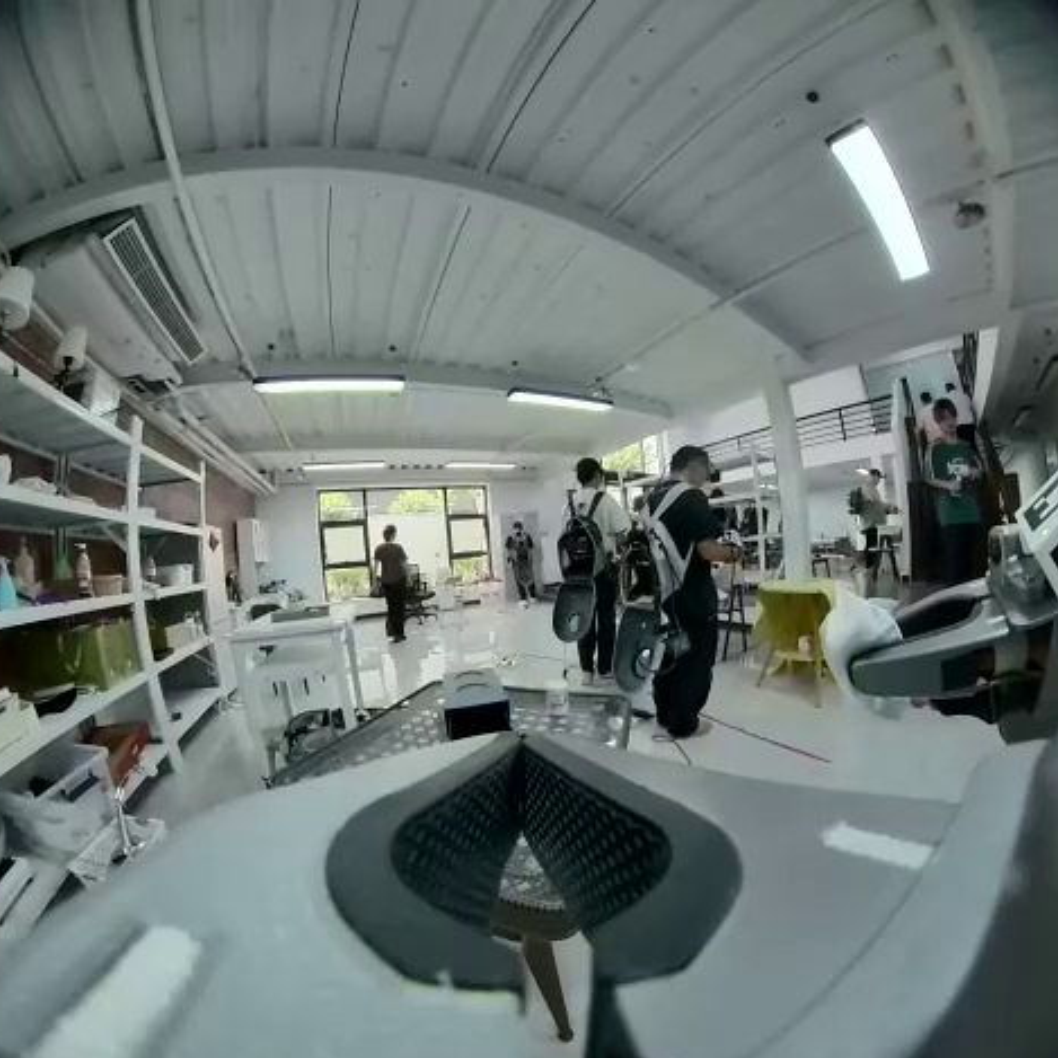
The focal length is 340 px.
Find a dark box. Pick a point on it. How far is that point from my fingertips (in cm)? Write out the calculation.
Where the fingertips would meet: at (531, 726), depth ≈ 11.0 cm
Dark box: at (474, 700), depth ≈ 76.9 cm
Forward = object depth − fingertip depth = 76.9 − 11.0 = 65.9 cm
Right of the fingertips ≈ -8.6 cm
Down from the fingertips ≈ 25.4 cm
Distance = √(forward² + right² + down²) = √(65.9² + (-8.6)² + 25.4²) = 71.1 cm
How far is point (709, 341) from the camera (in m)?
2.512
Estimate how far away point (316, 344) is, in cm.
220.6
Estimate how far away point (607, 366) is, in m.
3.086
